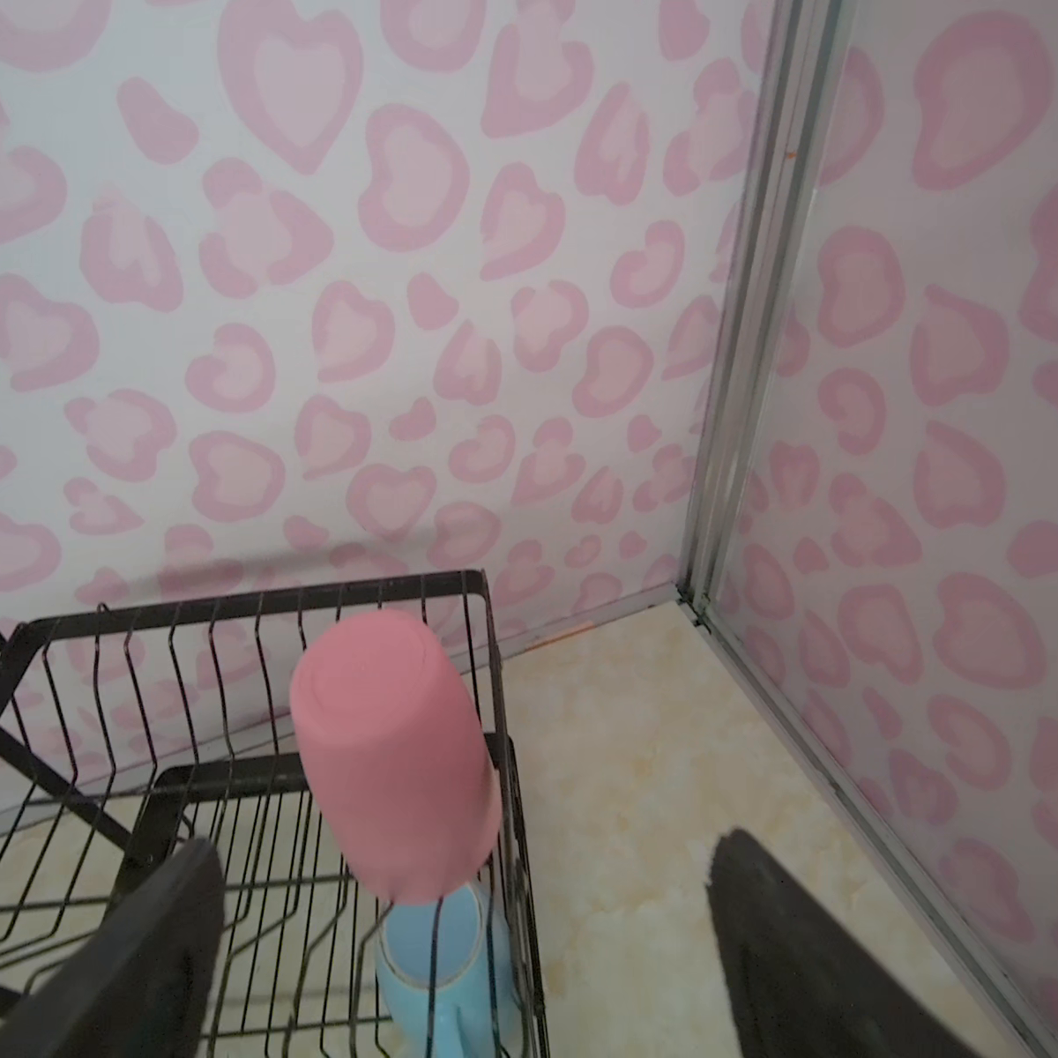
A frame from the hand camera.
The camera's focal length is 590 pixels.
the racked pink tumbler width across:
0.068 m
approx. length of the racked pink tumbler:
0.116 m
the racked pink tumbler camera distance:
0.215 m
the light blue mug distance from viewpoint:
0.304 m
